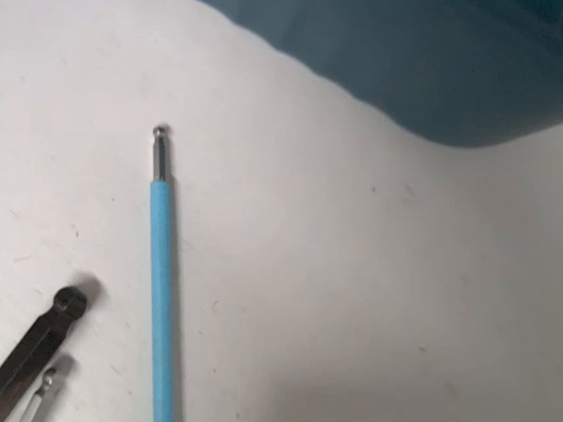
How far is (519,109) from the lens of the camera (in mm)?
135

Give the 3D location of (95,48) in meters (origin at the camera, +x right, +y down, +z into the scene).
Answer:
(-0.061, -0.050, 0.142)

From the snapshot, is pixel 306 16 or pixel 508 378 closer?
pixel 306 16

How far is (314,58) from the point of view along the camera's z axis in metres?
0.15

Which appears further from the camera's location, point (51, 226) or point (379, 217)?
point (379, 217)

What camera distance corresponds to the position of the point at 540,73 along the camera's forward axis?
0.12 metres

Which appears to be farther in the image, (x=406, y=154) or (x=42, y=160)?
(x=406, y=154)

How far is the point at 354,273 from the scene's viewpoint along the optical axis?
15.5 cm

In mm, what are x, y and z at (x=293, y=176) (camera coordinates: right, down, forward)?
(2, -10, 154)

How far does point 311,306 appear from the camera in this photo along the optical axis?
14.8 cm

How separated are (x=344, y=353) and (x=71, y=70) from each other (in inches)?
4.84

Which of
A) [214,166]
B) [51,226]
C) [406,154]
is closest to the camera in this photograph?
[51,226]

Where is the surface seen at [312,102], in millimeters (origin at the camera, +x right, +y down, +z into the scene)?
(8, -34, 162)

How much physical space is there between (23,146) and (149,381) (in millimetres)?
79

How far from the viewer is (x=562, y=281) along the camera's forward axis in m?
0.18

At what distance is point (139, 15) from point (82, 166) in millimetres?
52

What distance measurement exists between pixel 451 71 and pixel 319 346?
8.1 cm

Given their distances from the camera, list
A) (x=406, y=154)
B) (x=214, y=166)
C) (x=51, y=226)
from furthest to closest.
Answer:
(x=406, y=154) > (x=214, y=166) > (x=51, y=226)

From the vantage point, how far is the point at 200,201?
143 mm

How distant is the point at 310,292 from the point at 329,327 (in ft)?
0.04

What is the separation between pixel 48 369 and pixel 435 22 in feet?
0.44

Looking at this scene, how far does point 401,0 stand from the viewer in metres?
0.12

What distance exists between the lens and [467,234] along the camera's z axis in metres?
0.17
